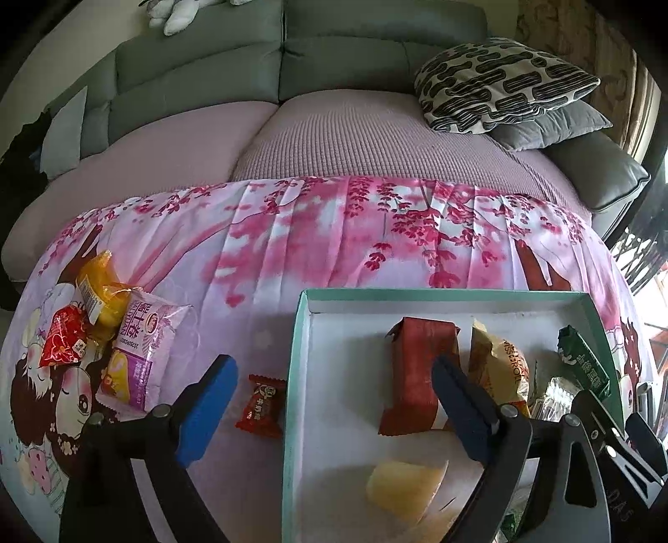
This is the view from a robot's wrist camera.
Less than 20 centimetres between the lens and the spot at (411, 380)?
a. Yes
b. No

a.

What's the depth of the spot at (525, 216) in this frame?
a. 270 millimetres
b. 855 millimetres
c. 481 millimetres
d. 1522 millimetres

a.

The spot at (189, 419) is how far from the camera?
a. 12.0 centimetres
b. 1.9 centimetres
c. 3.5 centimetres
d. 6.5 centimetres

d.

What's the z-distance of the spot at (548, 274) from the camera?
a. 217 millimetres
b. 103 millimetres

a.

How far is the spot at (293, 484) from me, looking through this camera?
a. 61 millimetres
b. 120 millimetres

b.

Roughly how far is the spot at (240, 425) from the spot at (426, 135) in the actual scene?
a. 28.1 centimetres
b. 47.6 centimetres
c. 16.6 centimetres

b.

